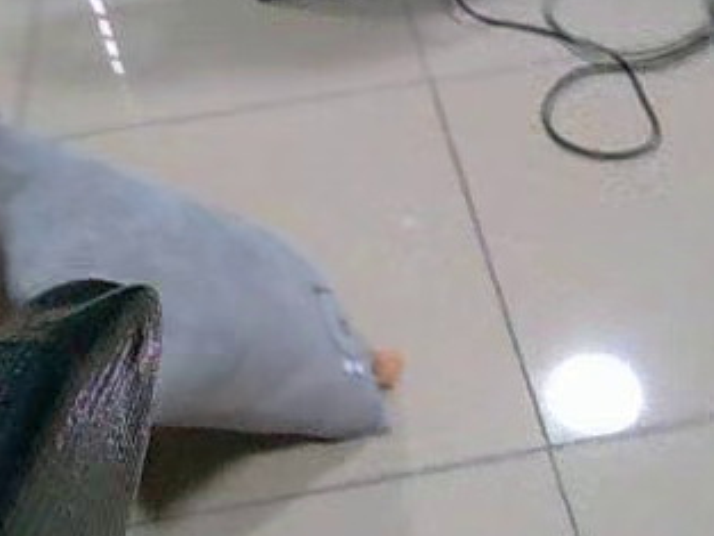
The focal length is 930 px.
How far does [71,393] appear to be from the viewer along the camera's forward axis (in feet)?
0.242

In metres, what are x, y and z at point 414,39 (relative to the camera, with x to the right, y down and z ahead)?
(0.077, -0.314, 1.261)

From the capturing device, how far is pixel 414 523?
0.858 m

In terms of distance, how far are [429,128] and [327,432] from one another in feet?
1.469

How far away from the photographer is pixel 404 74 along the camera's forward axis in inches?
48.09

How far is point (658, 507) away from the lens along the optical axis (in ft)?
2.764

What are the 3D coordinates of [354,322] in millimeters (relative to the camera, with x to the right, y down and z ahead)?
(-3, 58, 990)

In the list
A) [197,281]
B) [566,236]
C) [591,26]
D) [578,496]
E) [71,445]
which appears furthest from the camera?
[591,26]

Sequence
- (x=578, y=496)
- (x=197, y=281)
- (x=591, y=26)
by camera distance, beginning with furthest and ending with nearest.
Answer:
(x=591, y=26) > (x=578, y=496) > (x=197, y=281)

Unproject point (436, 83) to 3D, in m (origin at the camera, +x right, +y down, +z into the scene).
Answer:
(0.103, -0.242, 1.203)

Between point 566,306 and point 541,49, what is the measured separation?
0.418 m

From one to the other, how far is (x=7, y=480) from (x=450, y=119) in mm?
1123

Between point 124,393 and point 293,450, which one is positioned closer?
point 124,393

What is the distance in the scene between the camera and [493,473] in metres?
0.877

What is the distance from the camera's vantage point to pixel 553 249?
1.022 meters

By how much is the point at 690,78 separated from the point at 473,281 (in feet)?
1.386

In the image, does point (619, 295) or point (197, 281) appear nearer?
point (197, 281)

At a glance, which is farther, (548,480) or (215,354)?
(548,480)

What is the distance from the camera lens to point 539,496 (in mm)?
861

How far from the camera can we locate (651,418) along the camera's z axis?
893mm

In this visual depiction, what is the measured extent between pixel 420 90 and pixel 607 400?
1.618 ft

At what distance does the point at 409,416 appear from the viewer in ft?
3.020

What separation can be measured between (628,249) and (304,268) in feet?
1.204
